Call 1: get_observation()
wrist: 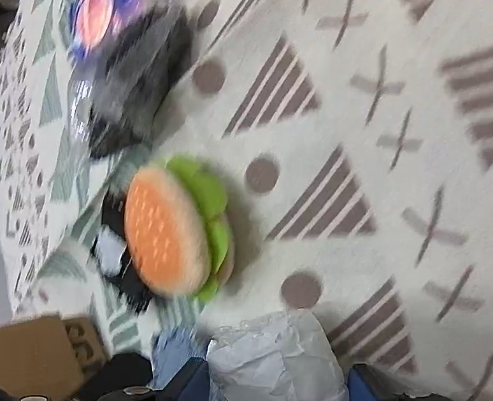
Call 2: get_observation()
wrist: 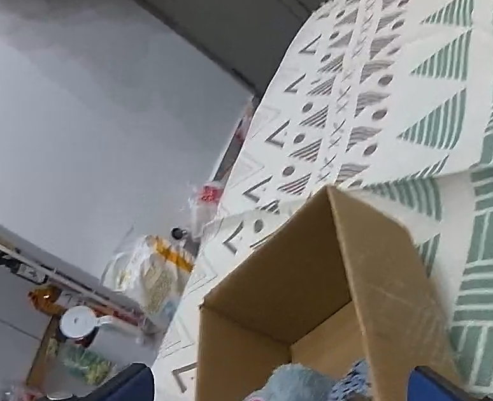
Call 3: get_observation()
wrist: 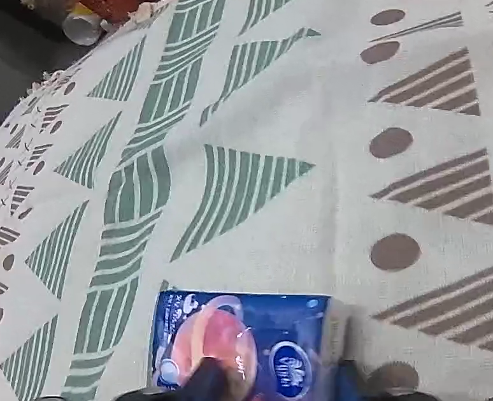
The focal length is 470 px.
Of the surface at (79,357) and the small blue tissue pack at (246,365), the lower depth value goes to the small blue tissue pack at (246,365).
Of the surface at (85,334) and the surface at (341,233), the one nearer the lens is the surface at (341,233).
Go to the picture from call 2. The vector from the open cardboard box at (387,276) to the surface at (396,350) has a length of 53mm.
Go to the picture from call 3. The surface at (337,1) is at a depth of 247mm.
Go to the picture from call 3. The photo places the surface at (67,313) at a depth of 264mm.
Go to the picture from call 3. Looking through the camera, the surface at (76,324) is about 252mm away.
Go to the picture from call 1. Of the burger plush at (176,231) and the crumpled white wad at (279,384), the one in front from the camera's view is the crumpled white wad.
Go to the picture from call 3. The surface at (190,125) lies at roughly 267mm from the camera.
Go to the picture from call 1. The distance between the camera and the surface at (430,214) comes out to 121mm.
